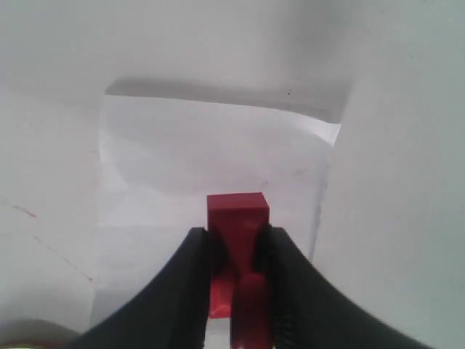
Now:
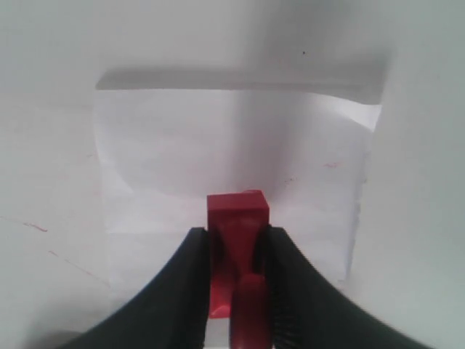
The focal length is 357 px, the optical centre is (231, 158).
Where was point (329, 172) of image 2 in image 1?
[298, 178]
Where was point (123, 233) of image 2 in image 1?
[115, 226]
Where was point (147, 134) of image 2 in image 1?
[146, 137]
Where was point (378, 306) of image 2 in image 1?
hidden
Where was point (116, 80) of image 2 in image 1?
[123, 87]
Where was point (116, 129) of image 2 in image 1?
[118, 130]
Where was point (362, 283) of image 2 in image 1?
hidden
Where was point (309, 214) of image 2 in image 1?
[280, 213]
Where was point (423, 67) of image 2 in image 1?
[371, 98]
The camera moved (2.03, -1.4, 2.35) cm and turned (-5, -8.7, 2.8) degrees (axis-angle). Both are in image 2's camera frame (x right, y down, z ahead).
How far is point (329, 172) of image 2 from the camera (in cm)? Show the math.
In image 1: (298, 178)
Lens distortion: small
Without the rotation = (298, 178) rotated by (5, 8.7, -2.8) degrees = (356, 142)
Disparity in y = 142 - 172 = -30 px
Pixels from centre = 142 - 158 = -16 px
Depth = (focal length · move down - pixels from centre · move ahead) / disparity = (357 · (-1.4) - (-16) · 2.35) / (-30) = (-499.8 - (-37.6)) / (-30) = -462.2 / (-30) = 15.4 cm
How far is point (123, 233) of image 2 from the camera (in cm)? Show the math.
In image 1: (115, 226)
Lens distortion: small
Without the rotation = (115, 226) rotated by (5, 8.7, -2.8) degrees = (176, 196)
Disparity in x = 176 - 123 = 53 px
Pixels from centre = 176 - 231 = -55 px
Depth = (focal length · move right - pixels from centre · move ahead) / disparity = (357 · 2.03 - (-55) · 2.35) / 53 = (724.71 - (-129.25)) / 53 = 853.96 / 53 = 16.1 cm
